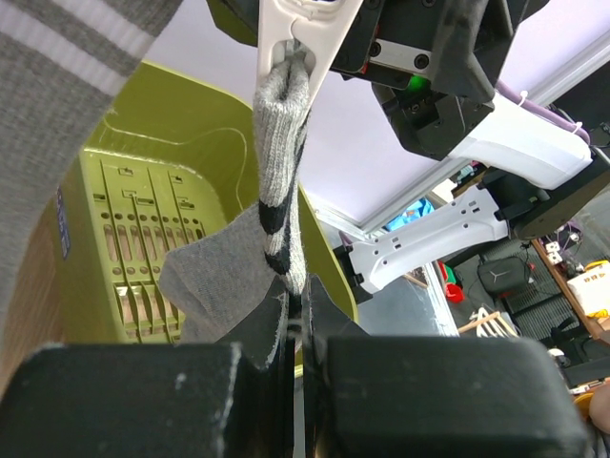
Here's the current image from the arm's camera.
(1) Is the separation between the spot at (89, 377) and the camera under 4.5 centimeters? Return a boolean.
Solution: True
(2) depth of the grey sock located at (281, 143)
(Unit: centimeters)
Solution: It's 8.9 centimeters away.
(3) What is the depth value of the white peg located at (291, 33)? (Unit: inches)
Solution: About 3.5 inches.
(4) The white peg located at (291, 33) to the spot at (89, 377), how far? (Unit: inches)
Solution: That's roughly 3.4 inches.
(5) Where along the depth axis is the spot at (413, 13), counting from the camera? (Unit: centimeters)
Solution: Around 15.4 centimeters.
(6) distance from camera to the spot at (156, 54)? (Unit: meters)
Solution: It's about 0.574 meters away.
